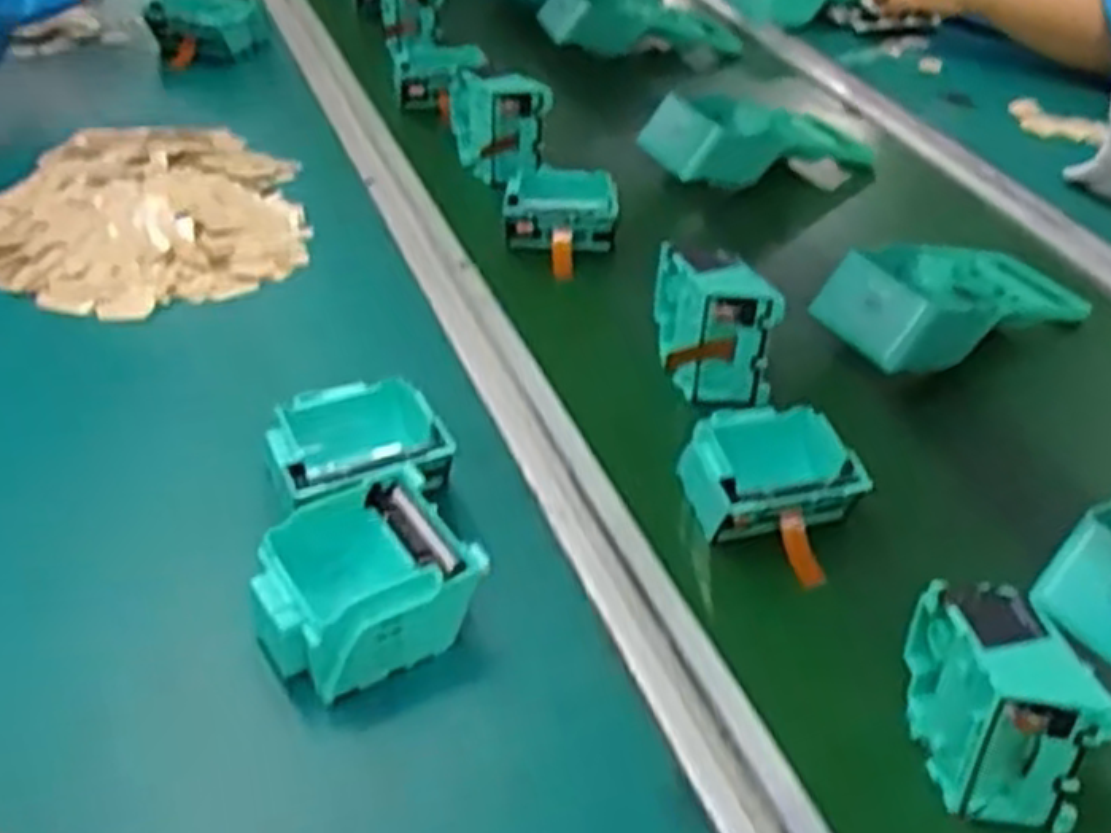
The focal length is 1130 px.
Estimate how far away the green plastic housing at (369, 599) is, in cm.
46.9
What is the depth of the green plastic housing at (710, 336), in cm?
63.7
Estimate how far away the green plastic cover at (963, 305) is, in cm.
70.4
